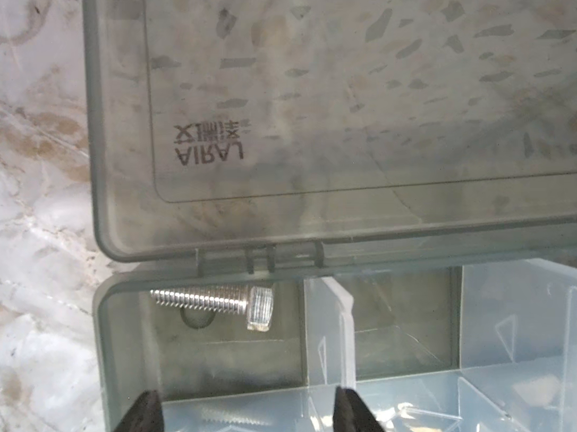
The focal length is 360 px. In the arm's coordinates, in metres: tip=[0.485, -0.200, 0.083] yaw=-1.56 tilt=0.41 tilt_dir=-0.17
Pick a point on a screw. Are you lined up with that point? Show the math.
Screw: at (227, 298)
Where the gripper would land: (235, 319)
Error right in the image ≈ -0.004 m
Error up in the image ≈ 0.009 m
Image right, in the arm's axes = (cos(yaw), sin(yaw)) = (cos(-1.56), sin(-1.56)) = (0.011, -1.000)
Image up, in the arm's axes = (-sin(yaw), cos(yaw)) = (1.000, 0.011)
Move = error right × image right + error up × image up = -0.004 × (0.011, -1.000) + 0.009 × (1.000, 0.011) = (0.009, 0.004) m
New position = tip + move = (0.485, -0.200) + (0.009, 0.004) = (0.494, -0.196) m
Length of the move = √(0.009² + 0.004²) = 0.010 m
Lined up (within 0.02 m)? 0.010 < 0.02, so yes
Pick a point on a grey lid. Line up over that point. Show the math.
Grey lid: at (376, 55)
Where the gripper would land: (235, 319)
Error right in the image ≈ 0.062 m
Error up in the image ≈ 0.109 m
Image right, in the arm's axes = (cos(yaw), sin(yaw)) = (cos(-1.56), sin(-1.56)) = (0.011, -1.000)
Image up, in the arm's axes = (-sin(yaw), cos(yaw)) = (1.000, 0.011)
Move = error right × image right + error up × image up = 0.062 × (0.011, -1.000) + 0.109 × (1.000, 0.011) = (0.110, -0.061) m
New position = tip + move = (0.485, -0.200) + (0.110, -0.061) = (0.595, -0.261) m
Length of the move = √(0.110² + (-0.061)²) = 0.126 m
Already lined up (within 0.02 m)? 0.126 ≥ 0.02, so no
